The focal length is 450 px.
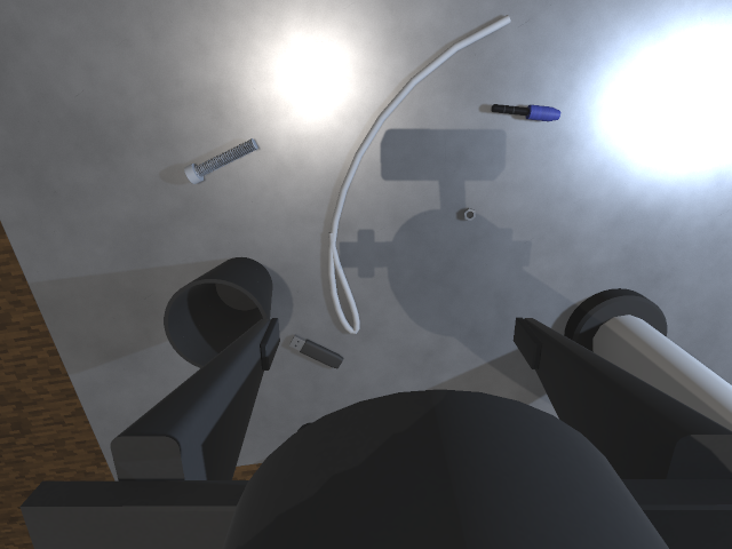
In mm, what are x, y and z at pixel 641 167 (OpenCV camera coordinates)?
(236, -92, 386)

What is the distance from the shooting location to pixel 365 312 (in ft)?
1.400

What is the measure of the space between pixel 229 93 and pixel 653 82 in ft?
1.120

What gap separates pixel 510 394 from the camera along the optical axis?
0.463 metres

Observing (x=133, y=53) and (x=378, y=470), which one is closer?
(x=378, y=470)

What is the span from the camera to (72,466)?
1352 mm

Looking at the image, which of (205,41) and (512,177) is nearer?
(205,41)

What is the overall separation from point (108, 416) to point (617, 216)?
0.531m

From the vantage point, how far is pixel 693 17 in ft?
1.137

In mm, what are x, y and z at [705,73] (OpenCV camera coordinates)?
(273, -161, 361)

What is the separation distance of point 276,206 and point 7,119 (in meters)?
0.221

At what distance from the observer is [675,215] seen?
401mm

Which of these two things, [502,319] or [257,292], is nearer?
[257,292]

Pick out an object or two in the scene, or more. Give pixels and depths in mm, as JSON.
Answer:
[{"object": "plug", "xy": [530, 111], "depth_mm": 359}, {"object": "bolt", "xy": [219, 161], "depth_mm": 364}, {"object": "nut", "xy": [472, 216], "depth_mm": 392}, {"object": "cup", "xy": [217, 309], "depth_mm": 402}, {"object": "USB stick", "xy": [316, 351], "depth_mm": 432}]

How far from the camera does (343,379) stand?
0.452 m

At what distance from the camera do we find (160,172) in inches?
14.83

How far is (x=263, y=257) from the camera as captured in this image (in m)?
0.405

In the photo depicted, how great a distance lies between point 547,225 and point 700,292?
17.0 centimetres
